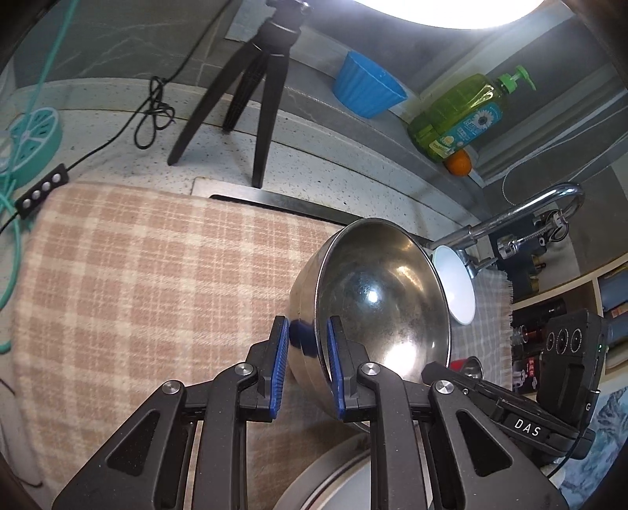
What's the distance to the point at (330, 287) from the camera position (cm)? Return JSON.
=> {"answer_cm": 16.5}
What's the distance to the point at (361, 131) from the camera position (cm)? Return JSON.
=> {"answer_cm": 31.8}
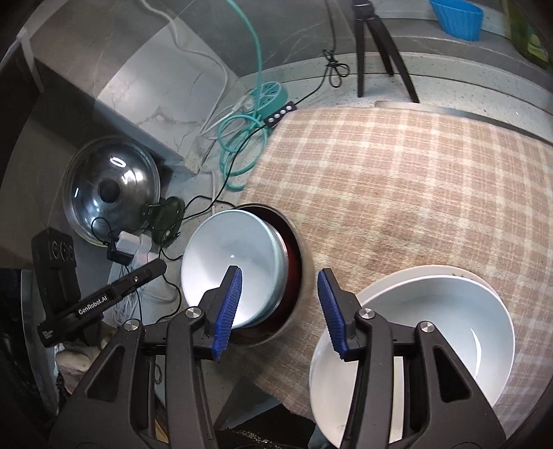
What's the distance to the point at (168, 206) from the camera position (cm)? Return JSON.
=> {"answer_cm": 50.3}
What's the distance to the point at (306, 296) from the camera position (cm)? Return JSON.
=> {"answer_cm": 16.9}
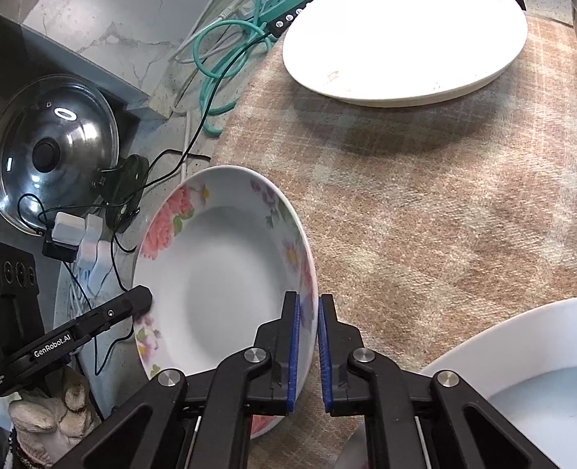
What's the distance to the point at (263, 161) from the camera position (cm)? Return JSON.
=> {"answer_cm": 19.7}
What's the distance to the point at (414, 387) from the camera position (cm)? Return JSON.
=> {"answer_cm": 6.7}
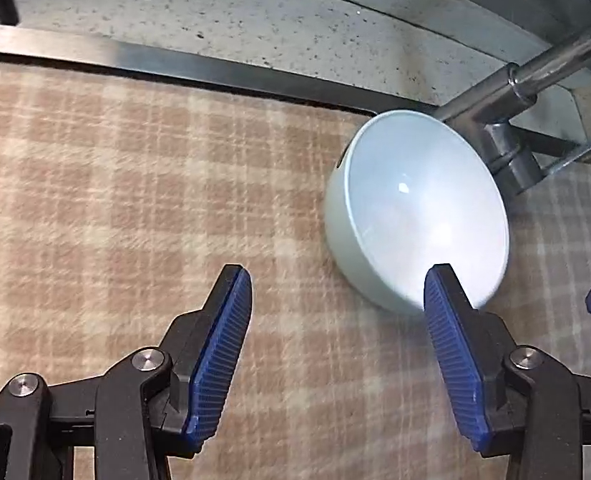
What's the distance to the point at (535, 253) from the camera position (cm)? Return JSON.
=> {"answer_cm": 33.6}
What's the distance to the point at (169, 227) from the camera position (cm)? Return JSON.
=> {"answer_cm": 20.8}
